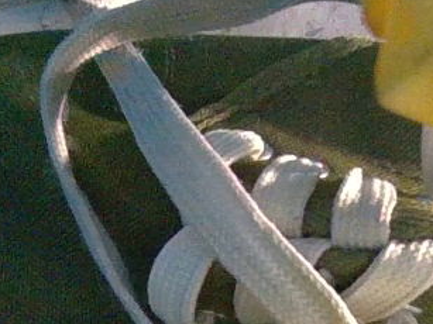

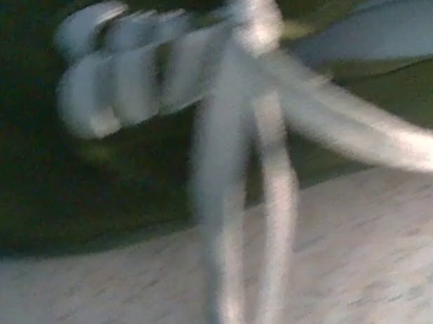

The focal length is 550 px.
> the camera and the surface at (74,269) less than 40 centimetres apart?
Yep
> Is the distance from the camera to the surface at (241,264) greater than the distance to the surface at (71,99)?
Yep
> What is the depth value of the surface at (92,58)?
About 15.5 centimetres
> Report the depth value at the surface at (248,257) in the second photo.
About 18.9 centimetres
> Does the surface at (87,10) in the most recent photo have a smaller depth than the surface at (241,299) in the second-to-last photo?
Nope
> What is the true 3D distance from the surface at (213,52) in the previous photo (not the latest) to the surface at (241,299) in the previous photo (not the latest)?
About 5.8 centimetres
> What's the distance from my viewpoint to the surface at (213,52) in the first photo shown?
About 12.1 centimetres
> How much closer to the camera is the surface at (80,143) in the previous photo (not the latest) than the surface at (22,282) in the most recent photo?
8.6 centimetres
